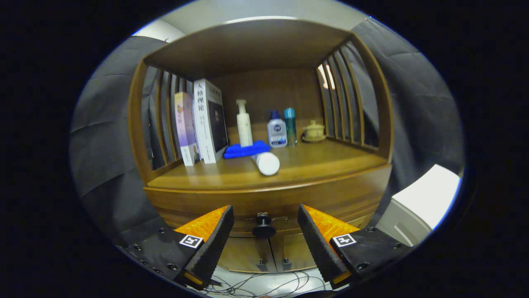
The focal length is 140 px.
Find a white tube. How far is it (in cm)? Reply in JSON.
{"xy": [266, 162], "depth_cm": 22.3}
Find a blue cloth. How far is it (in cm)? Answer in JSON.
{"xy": [246, 150], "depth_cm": 38.4}
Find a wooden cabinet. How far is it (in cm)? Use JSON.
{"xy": [265, 194], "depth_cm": 19.6}
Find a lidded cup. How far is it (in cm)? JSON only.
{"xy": [313, 130], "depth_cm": 43.5}
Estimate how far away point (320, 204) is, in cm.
20.1
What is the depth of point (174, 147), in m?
0.34
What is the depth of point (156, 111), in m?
0.26
